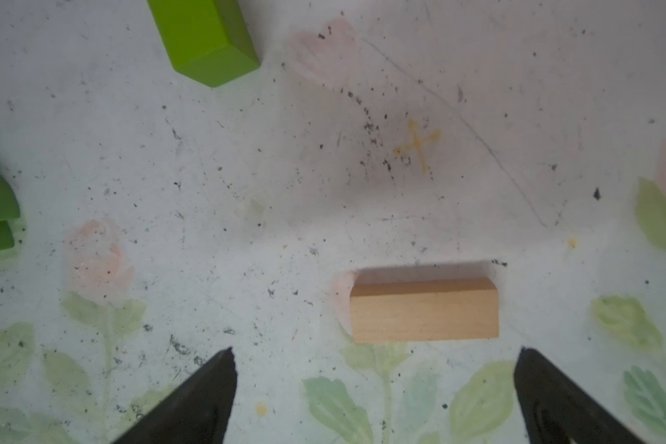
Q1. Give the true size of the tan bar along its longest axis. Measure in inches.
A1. 2.9 inches.

